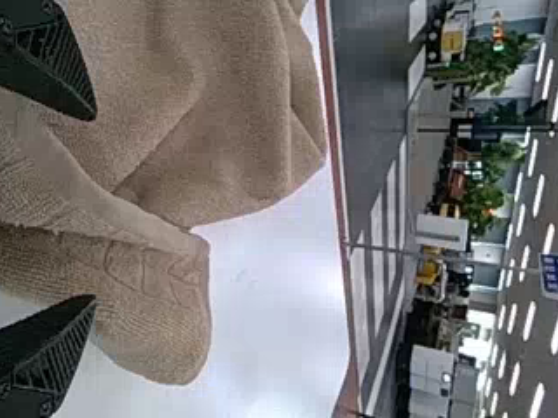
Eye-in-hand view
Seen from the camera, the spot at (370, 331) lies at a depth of 5.32 m.
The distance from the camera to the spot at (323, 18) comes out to 2.68 m.
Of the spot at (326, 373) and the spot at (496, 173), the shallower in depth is the spot at (326, 373).
